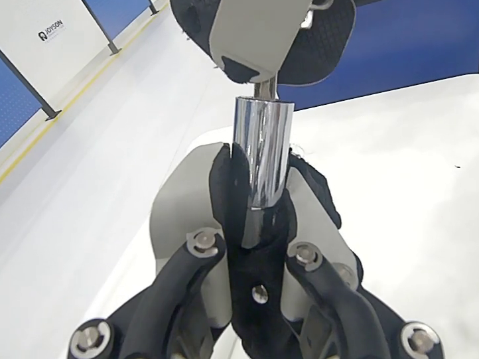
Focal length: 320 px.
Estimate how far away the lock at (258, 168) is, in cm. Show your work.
True size ≈ 3.6 cm
Endpoints: (255, 210), (265, 98)
Size in the image = √((265 − 255)² + (210 − 98)²) = 112 px
Depth = focal length × true size / size in the image = 320 × 3.6 / 112 = 10.3 cm
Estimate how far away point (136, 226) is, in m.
1.52
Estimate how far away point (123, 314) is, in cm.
7.9
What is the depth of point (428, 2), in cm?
53.0
